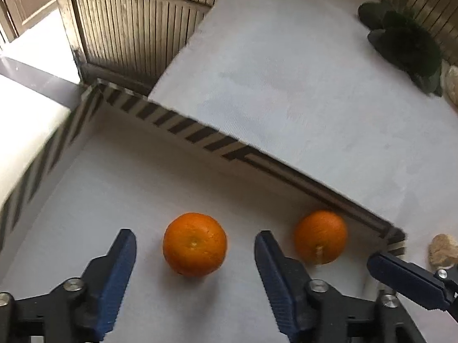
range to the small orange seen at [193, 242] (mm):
121
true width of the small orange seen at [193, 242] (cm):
3
